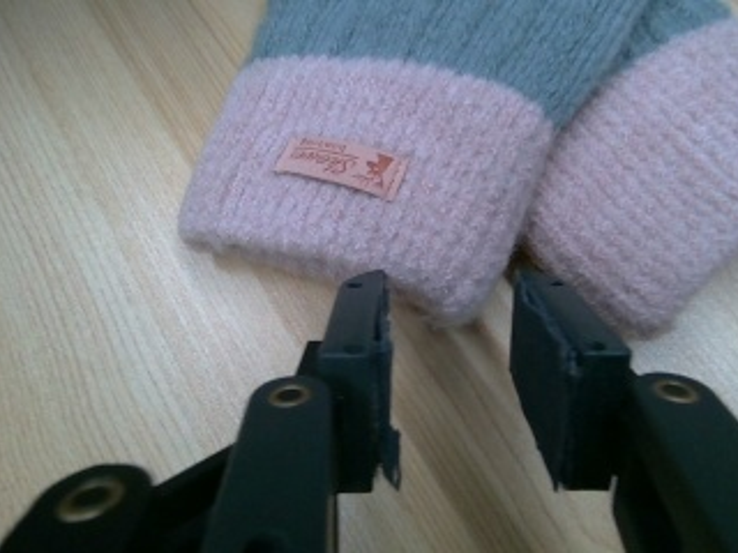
Tell me the distance from the camera to the small tan label at pixel <337, 167>. Answer in centimeters. The small tan label at pixel <337, 167> appears at a camera distance of 11.2 cm.
What's the distance to the spot at pixel <289, 84> from the camera position (centimeters)? The depth of the spot at pixel <289, 84> is 12.4 cm.
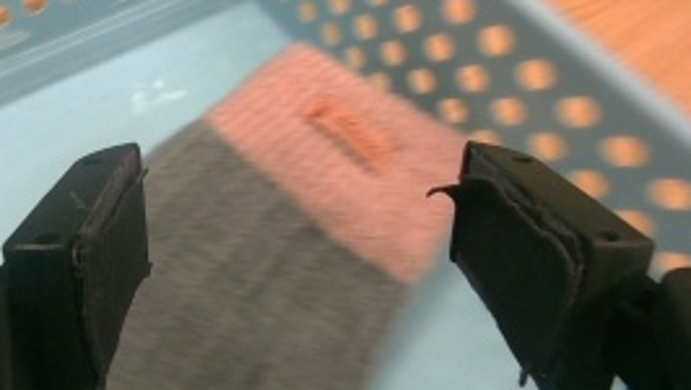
Tell me the distance from the camera to the cloth at pixel <287, 274>. Answer in centimeters. The cloth at pixel <287, 274> appears at a camera distance of 17.8 cm.
What's the distance to the spot at pixel <240, 313> from the camera position (centimeters)? The depth of the spot at pixel <240, 313> is 17.0 cm.
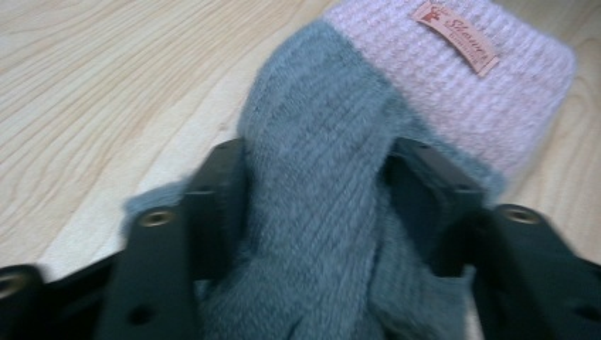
Tell me the distance from the camera to the knit at pixel <319, 142>. Answer in centimeters. The knit at pixel <319, 142> appears at a camera distance of 8.7 cm.
What's the distance to the spot at pixel <121, 115> from the camera position (centimeters)? The depth of the spot at pixel <121, 115> is 12.8 cm.
